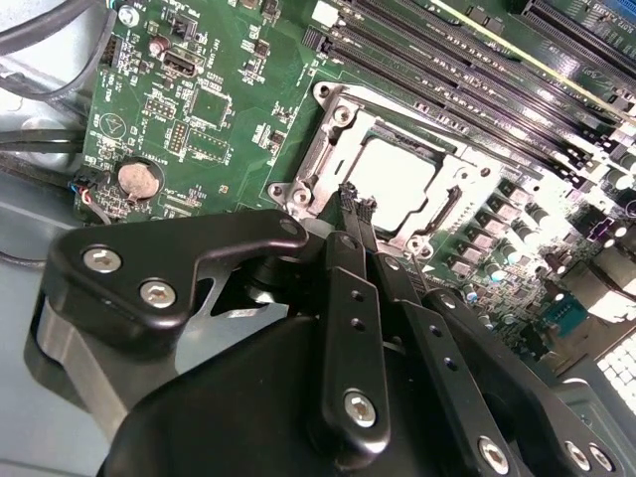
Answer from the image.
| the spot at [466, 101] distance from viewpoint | 18.3 cm |
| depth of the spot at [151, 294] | 7.3 cm |
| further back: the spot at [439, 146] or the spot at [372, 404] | The spot at [439, 146] |
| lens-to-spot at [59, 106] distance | 19.4 cm |
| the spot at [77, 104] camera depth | 19.2 cm |
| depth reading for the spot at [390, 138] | 19.0 cm |
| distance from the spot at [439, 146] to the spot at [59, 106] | 19.0 cm |
